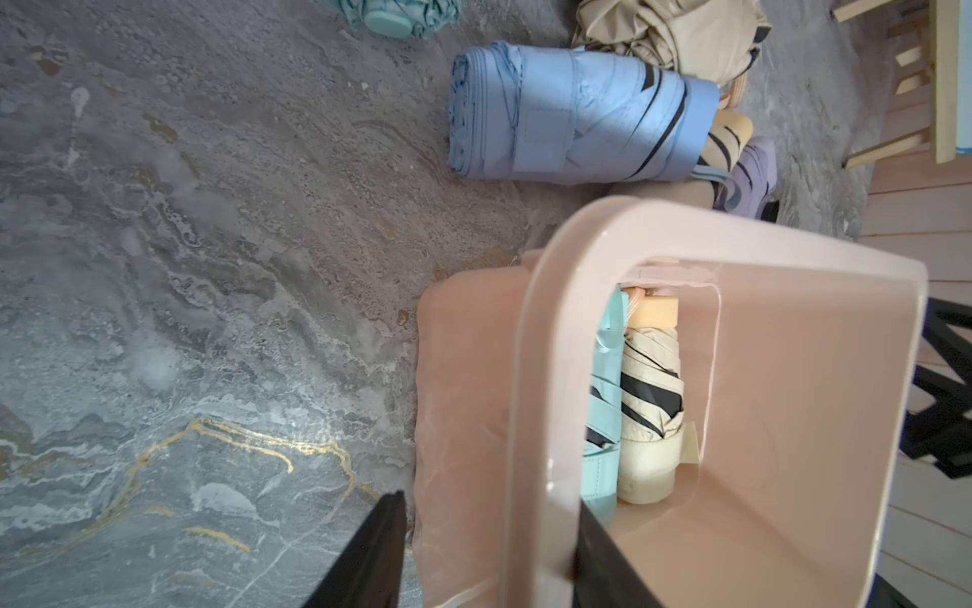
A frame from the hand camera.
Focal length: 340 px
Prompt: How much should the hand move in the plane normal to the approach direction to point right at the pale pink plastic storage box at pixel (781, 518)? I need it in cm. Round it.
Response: Move the gripper 21cm right and 14cm down.

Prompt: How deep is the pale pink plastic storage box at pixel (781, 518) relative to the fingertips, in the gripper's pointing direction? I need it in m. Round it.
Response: Looks like 0.09m.

